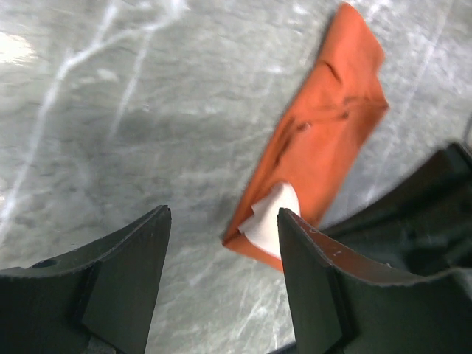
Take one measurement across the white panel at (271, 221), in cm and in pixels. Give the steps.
Physical span ~ 5.2 cm
Endpoints: (256, 247), (292, 187)
Span in pixels = sqrt((292 - 256)**2 + (247 - 187)**2) = 70 px
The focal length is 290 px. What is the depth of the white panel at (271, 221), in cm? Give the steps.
Depth = focal length * physical span / span in pixels = 290 * 5.2 / 70 = 21.5 cm
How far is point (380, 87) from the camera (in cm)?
26.6
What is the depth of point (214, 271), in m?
0.205
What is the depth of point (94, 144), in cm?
14.3
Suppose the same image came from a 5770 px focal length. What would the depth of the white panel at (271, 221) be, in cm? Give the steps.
Depth = focal length * physical span / span in pixels = 5770 * 5.2 / 70 = 428.6 cm
